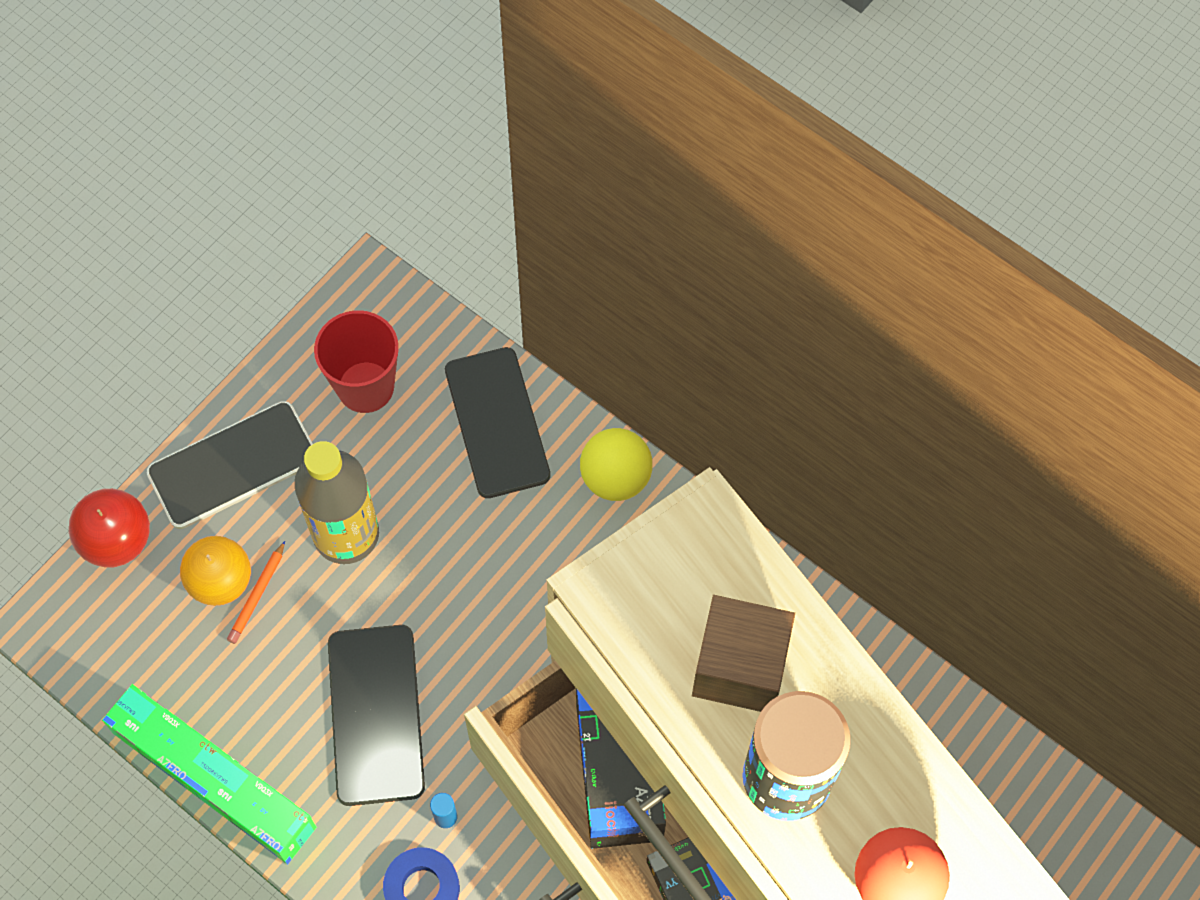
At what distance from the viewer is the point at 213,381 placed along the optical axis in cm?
267.0

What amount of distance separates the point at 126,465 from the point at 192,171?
44.1cm

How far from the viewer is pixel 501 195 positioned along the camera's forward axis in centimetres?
278.1

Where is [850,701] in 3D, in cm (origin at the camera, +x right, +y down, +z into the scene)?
(18.9, 18.9, 152.5)

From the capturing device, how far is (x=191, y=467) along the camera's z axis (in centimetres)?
187.2

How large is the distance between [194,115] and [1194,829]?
162.1cm

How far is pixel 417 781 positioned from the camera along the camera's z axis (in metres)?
1.759

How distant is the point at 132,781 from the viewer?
246.2 centimetres

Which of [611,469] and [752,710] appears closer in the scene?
[752,710]

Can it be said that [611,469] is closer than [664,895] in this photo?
No

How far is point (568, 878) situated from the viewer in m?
1.704

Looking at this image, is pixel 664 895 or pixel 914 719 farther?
pixel 664 895

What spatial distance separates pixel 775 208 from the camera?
187.9 centimetres

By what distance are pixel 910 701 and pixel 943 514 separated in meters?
0.394

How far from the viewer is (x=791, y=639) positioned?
154.4 cm

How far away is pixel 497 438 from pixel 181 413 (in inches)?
35.06

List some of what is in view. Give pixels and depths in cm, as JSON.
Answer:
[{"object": "cylinder", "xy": [443, 810], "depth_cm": 170.9}, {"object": "pen", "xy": [256, 595], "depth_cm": 182.4}]

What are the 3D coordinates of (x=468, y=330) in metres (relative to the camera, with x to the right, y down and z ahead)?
(-0.126, -0.114, 1.938)
